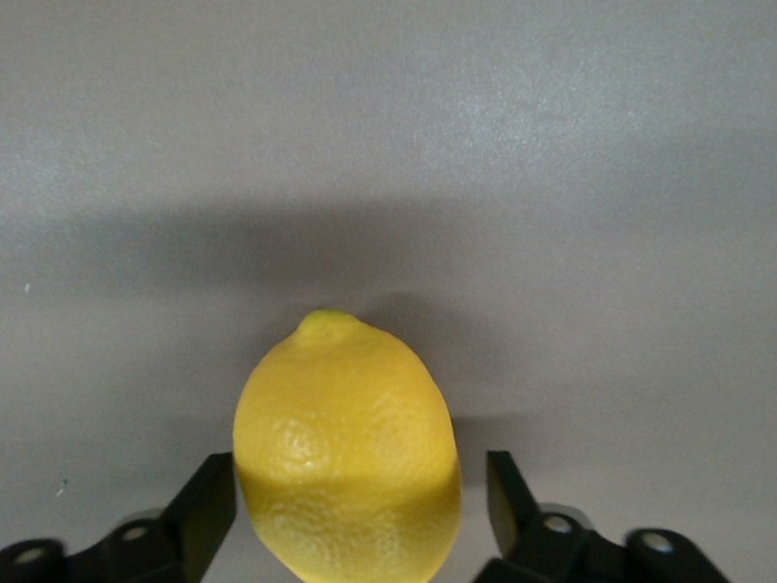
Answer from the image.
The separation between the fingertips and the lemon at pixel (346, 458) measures 4 cm.
